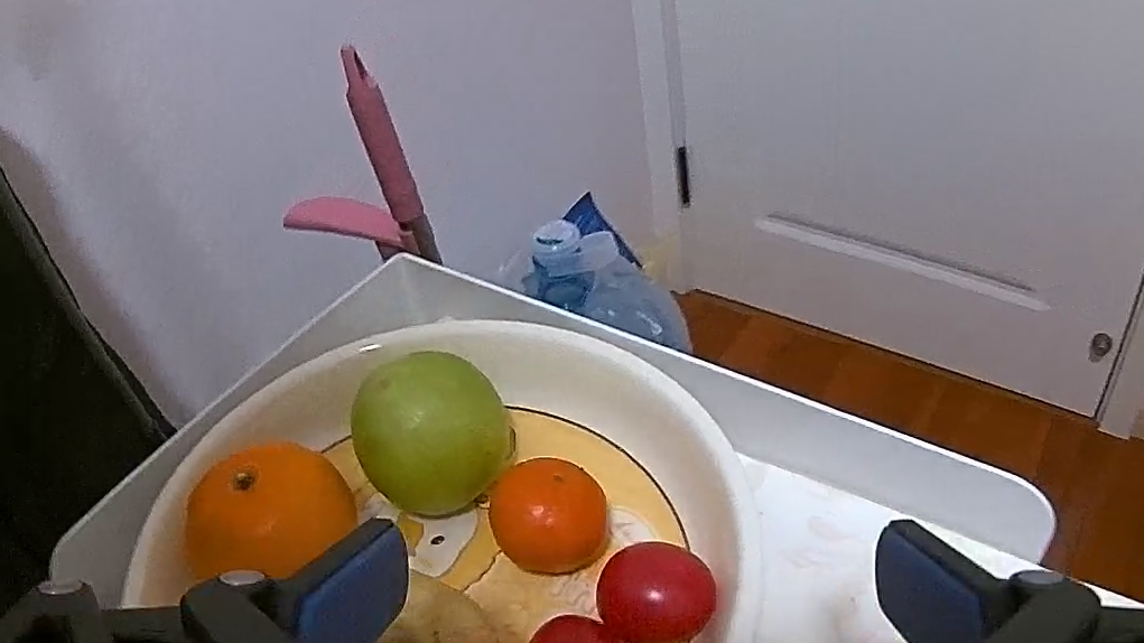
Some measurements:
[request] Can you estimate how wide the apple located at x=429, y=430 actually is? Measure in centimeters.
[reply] approximately 5.1 centimeters
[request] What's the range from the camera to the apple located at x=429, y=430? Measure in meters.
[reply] approximately 0.253 meters
